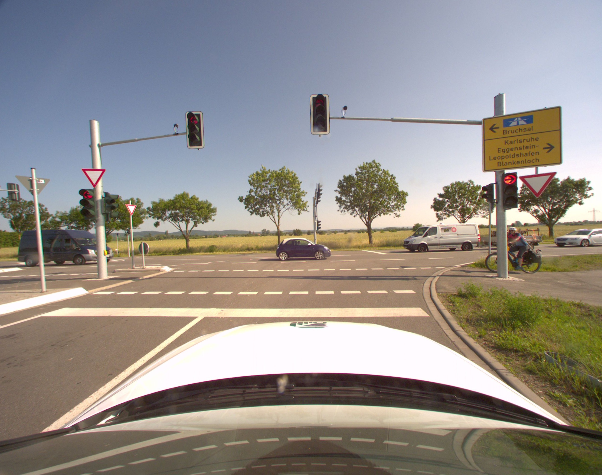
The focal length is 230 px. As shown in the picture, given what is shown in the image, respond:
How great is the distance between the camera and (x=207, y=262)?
587 inches

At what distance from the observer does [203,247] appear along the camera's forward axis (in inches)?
1443

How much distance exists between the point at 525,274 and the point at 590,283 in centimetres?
143

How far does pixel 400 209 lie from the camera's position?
3103 centimetres

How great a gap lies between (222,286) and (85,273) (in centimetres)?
906

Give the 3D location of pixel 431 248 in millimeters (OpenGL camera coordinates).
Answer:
(10372, -1036, -18477)

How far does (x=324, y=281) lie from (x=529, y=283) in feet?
20.1

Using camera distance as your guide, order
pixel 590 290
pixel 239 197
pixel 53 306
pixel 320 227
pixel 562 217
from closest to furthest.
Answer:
pixel 53 306, pixel 590 290, pixel 320 227, pixel 239 197, pixel 562 217

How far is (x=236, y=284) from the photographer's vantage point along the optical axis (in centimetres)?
711

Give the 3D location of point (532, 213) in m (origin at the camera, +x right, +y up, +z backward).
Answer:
(36.38, 3.55, -36.03)

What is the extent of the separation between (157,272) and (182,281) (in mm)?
3256

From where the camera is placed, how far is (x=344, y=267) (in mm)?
10394

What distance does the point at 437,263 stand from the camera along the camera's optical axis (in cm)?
1095

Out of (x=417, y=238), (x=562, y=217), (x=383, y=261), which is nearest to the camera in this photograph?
(x=383, y=261)

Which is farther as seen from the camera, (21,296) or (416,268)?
(416,268)

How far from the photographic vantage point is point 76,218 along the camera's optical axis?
35.5 m

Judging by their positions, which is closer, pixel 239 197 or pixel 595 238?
pixel 595 238

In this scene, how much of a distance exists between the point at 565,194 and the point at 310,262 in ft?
139

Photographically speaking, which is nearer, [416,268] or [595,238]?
[416,268]

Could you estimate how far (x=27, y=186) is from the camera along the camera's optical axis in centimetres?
586

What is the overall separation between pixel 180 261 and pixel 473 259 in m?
18.5

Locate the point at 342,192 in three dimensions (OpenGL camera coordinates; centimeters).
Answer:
(563, 659, -3405)

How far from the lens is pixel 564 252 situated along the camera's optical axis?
14.3 m
